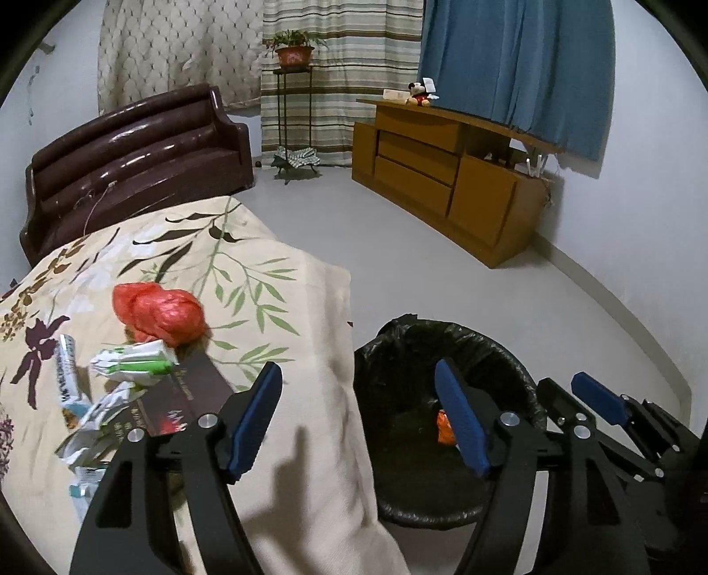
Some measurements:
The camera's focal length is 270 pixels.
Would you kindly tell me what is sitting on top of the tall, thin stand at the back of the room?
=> It is a potted plant in a reddish-brown pot.
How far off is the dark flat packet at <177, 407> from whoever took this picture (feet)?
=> about 0.4 ft
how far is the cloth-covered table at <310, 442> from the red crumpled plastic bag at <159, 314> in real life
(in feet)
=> about 0.4 ft
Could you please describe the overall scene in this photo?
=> The photo shows a room with pale walls and a light floor, where a surface covered with a floral cloth holds a few crumpled wrappers and other items. A bin with a black liner stands beside it, and dark gripper jaws with blue pads appear in the foreground. Farther back are a dark sofa, a wooden cabinet, curtains and a potted plant on a stand.
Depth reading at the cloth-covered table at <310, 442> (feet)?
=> about 0.4 ft
